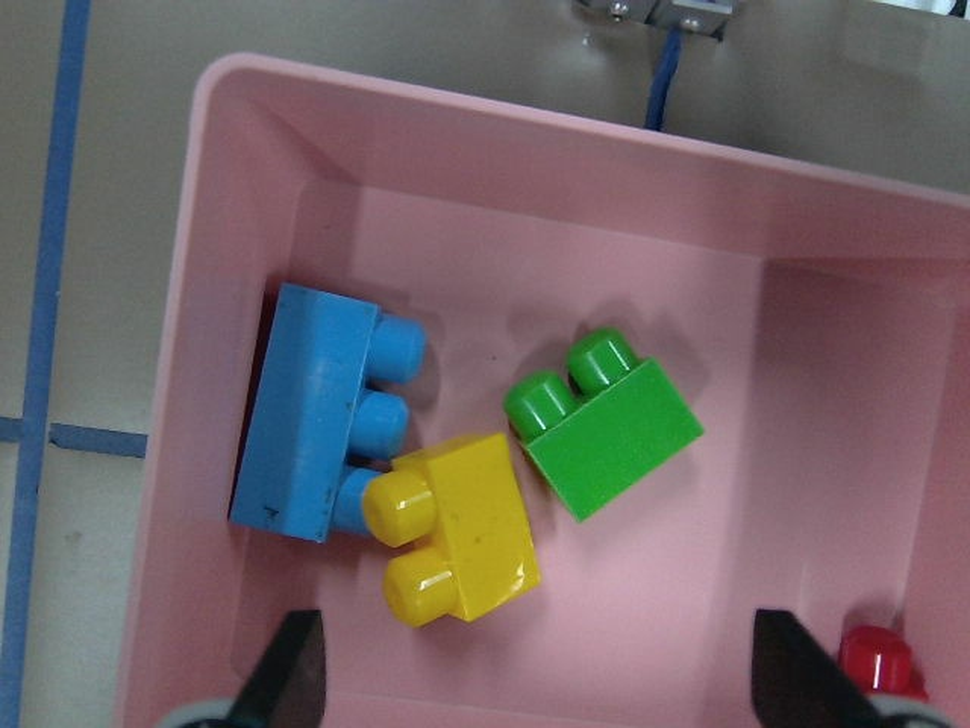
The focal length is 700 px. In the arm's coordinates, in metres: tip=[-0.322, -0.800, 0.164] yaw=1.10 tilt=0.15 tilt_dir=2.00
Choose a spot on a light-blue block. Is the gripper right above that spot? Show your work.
Light-blue block: at (319, 416)
Spot straight below the gripper: (497, 516)
Offset right in the image ~ -0.067 m
Offset up in the image ~ 0.040 m
Image right, in the arm's axes = (cos(yaw), sin(yaw)) = (cos(1.10), sin(1.10)) = (0.454, 0.891)
Image up, in the arm's axes = (-sin(yaw), cos(yaw)) = (-0.891, 0.454)
Move = offset right * image right + offset up * image up = -0.067 * (0.454, 0.891) + 0.040 * (-0.891, 0.454) = (-0.066, -0.042) m
Target = tip + move = (-0.322, -0.800) + (-0.066, -0.042) = (-0.388, -0.842) m
Length of the move = sqrt((-0.066)**2 + (-0.042)**2) = 0.078 m
Lined up (within 0.02 m)? 0.078 >= 0.02, so no
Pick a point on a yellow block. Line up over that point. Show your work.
Yellow block: at (449, 496)
Spot straight below the gripper: (497, 516)
Offset right in the image ~ -0.018 m
Offset up in the image ~ 0.010 m
Image right, in the arm's axes = (cos(yaw), sin(yaw)) = (cos(1.10), sin(1.10)) = (0.454, 0.891)
Image up, in the arm's axes = (-sin(yaw), cos(yaw)) = (-0.891, 0.454)
Move = offset right * image right + offset up * image up = -0.018 * (0.454, 0.891) + 0.010 * (-0.891, 0.454) = (-0.017, -0.011) m
Target = tip + move = (-0.322, -0.800) + (-0.017, -0.011) = (-0.339, -0.811) m
Length of the move = sqrt((-0.017)**2 + (-0.011)**2) = 0.02025 m
Already lined up (within 0.02 m)? 0.02025 >= 0.02, so no
